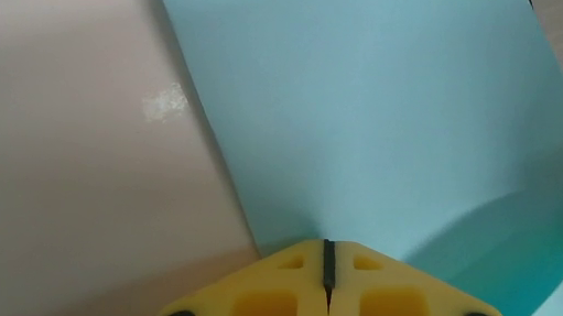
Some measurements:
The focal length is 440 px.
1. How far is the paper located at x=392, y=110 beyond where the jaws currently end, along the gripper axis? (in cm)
around 2.8 cm
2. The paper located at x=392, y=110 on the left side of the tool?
no
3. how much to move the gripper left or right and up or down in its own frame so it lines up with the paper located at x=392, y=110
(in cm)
1.6 cm to the right / 2.3 cm up
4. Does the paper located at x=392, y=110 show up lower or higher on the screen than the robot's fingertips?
higher
